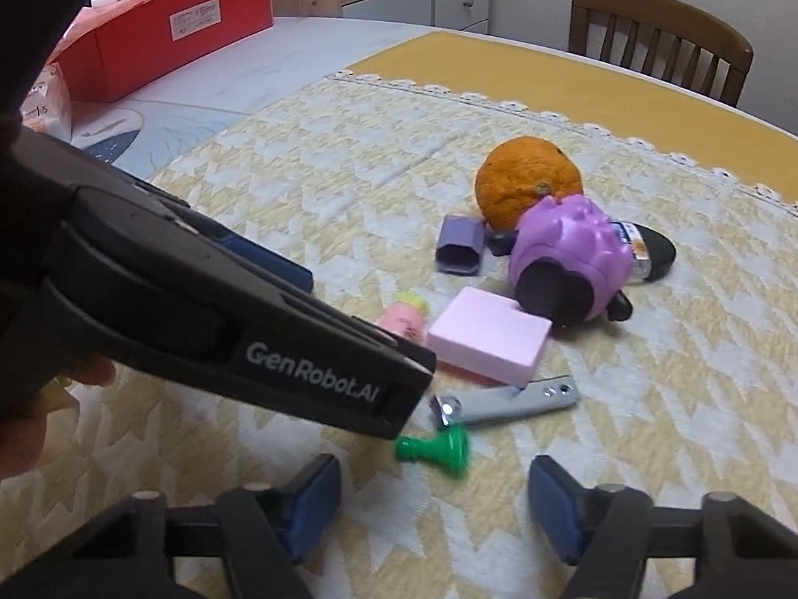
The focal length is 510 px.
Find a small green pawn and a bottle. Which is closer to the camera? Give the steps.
Small green pawn: pixel (447, 449), depth ≈ 16.8 cm
Bottle: pixel (405, 317), depth ≈ 19.9 cm
Depths: 16.8 < 19.9
Answer: small green pawn
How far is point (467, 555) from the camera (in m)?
0.154
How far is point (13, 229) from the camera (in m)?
0.060
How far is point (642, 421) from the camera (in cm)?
18.8
